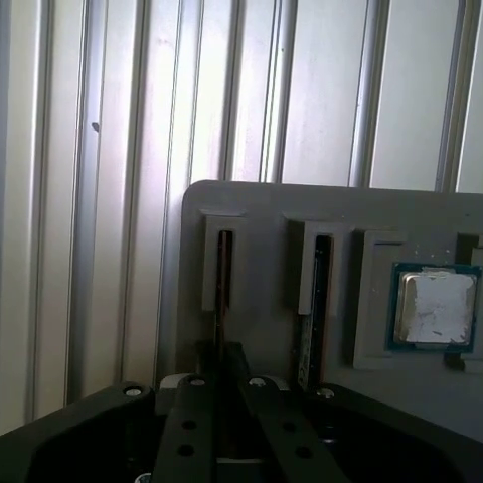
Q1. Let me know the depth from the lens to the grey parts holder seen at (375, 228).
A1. 16.3 centimeters from the camera.

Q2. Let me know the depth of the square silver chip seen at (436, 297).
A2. 15.7 centimeters from the camera.

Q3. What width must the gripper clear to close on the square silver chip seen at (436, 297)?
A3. About 3.2 centimeters.

